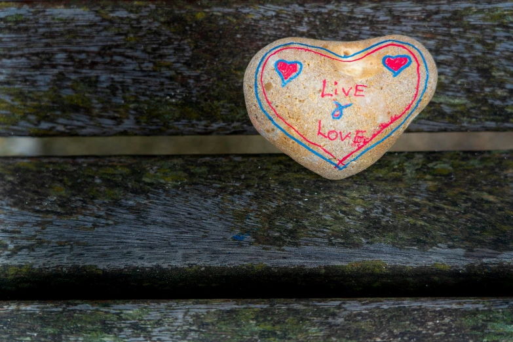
Q: The painted rock is how far from the camera?
A: 7cm
B: 22cm
C: 13cm
D: 4cm
A: B
Q: how big is the painted rock lengthwise
A: 8cm
B: 17cm
A: A
